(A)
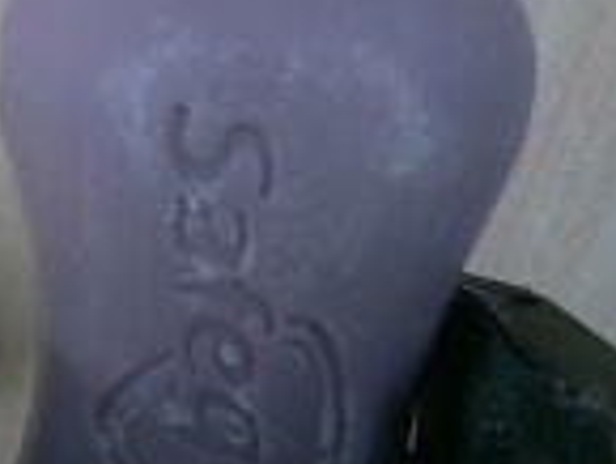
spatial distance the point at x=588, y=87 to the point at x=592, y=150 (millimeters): 8
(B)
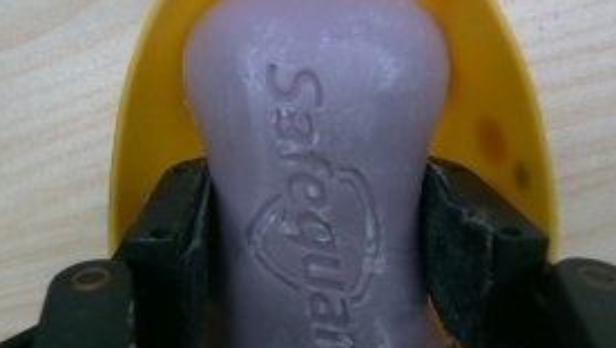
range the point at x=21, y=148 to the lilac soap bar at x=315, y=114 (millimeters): 114
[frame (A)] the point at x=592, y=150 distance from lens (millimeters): 118
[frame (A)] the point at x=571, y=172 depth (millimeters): 119
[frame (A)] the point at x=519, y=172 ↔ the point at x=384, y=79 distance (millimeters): 49
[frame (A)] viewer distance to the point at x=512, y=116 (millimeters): 78
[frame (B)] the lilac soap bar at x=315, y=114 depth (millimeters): 75
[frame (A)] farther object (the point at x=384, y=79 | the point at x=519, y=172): point at x=519, y=172
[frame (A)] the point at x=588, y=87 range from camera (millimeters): 117
